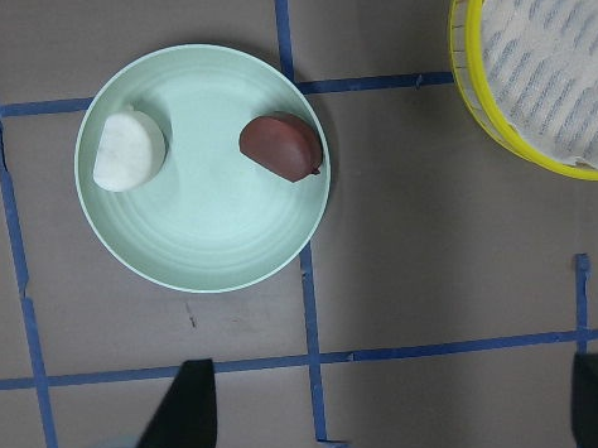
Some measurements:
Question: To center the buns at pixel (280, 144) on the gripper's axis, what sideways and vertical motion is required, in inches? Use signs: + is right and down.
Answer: [-2.5, -1.6]

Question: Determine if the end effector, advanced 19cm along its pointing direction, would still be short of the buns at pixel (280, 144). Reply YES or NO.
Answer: YES

